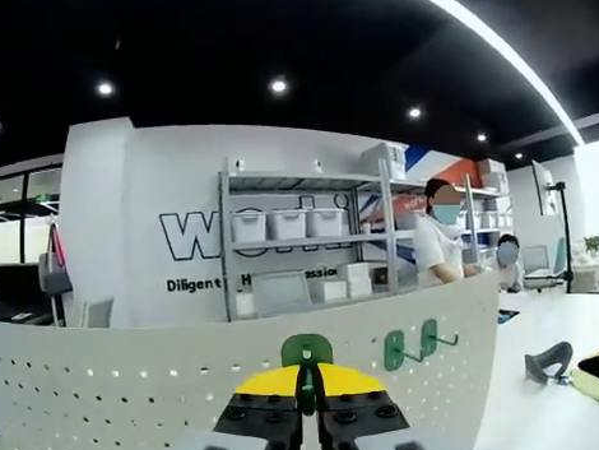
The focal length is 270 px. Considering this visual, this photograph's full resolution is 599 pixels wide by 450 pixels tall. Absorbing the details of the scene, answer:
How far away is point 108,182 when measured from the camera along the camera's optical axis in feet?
6.460

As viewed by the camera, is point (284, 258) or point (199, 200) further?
point (284, 258)

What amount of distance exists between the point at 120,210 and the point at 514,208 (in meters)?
6.579

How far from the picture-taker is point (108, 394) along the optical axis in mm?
147

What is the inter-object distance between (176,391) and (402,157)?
119.83 inches

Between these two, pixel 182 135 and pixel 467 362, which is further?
pixel 182 135

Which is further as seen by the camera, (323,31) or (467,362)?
(323,31)

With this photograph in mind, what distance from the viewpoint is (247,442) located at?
0.183 feet

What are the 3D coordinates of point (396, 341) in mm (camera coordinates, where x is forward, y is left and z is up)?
(239, -97, -115)

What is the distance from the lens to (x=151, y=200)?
2.326m

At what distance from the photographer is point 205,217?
250.2cm

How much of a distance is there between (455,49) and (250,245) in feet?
8.975

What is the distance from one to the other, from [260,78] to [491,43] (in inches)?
85.25

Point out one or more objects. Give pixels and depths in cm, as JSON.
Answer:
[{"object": "green hook", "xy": [307, 352], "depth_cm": 10.8}, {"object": "white pegboard", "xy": [119, 399], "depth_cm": 15.0}]

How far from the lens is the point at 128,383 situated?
15.6 cm

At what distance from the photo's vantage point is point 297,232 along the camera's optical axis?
7.211ft

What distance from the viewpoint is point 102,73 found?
183.0 cm

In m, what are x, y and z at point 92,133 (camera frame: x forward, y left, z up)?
(1.934, 2.005, 0.922)
